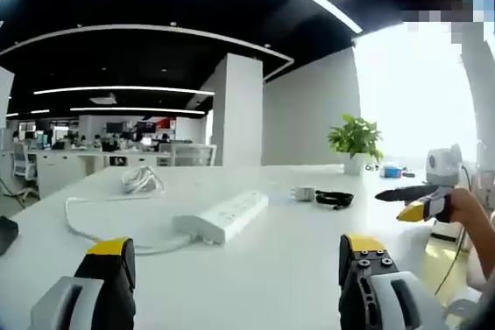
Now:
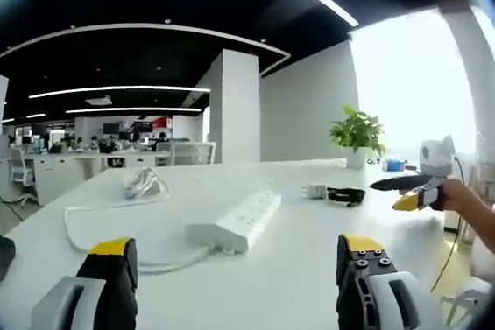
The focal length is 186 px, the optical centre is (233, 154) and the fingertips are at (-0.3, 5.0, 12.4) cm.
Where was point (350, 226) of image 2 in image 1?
[337, 227]
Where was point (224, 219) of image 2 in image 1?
[207, 213]
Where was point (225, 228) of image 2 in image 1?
[207, 221]
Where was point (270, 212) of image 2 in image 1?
[254, 210]
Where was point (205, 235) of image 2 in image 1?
[190, 226]
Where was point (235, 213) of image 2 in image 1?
[219, 208]
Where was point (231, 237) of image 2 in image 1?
[212, 229]
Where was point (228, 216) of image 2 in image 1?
[211, 211]
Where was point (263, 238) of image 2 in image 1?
[245, 233]
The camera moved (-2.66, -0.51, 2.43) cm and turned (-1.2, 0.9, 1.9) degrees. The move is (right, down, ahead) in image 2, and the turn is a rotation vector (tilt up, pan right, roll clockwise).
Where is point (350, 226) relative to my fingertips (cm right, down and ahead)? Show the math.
Match in image 1: (337, 227)
Lens distortion: too large to triangulate
Depth ≈ 24.5 cm
Right of the camera ≈ 19.2 cm
Down from the camera ≈ 11.7 cm
From the fingertips = (right, down, depth) - fingertips = (19.2, 11.7, 24.5) - (-0.3, 5.0, 12.4) = (19.5, 6.7, 12.1) cm
If I closed now, would that point be between the fingertips? no
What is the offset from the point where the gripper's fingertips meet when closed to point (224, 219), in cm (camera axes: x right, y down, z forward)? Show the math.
Match in image 1: (207, 213)
Lens distortion: small
With the camera's turn undone = (207, 213) rotated by (1.2, -0.9, -1.9) degrees = (206, 210)
Disparity in x = 206 - 224 = -18 px
Pixels from centre = 206 - 233 = -27 px
Depth = (focal length × move right - pixels from centre × move ahead) / disparity = (186 × (-2.66) - (-27) × 2.43) / (-18) = (-494.76 - (-65.61)) / (-18) = -429.15 / (-18) = 23.8 cm
Right of the camera ≈ -1.2 cm
Down from the camera ≈ 8.7 cm
From the fingertips = (right, down, depth) - fingertips = (-1.2, 8.7, 23.8) - (-0.3, 5.0, 12.4) = (-0.9, 3.7, 11.4) cm
If I closed now, would that point be between the fingertips? no
